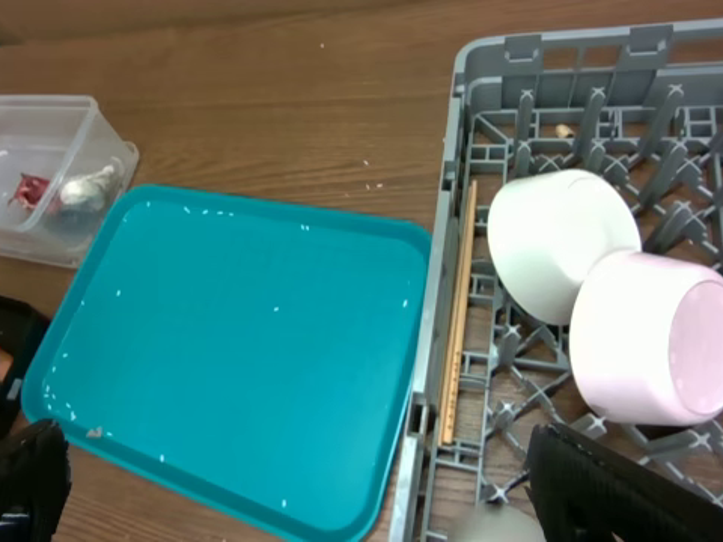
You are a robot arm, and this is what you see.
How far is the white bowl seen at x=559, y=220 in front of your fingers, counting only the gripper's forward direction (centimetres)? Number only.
23.9
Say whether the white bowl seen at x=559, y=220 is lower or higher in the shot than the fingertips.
higher
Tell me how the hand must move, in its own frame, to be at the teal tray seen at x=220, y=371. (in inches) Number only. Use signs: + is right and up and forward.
(-3.2, -8.9, 13.0)
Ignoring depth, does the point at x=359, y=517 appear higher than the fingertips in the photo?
no
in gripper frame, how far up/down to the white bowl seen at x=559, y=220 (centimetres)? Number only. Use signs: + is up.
-3.5
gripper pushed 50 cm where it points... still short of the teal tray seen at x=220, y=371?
no
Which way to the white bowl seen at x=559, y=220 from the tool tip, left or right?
right
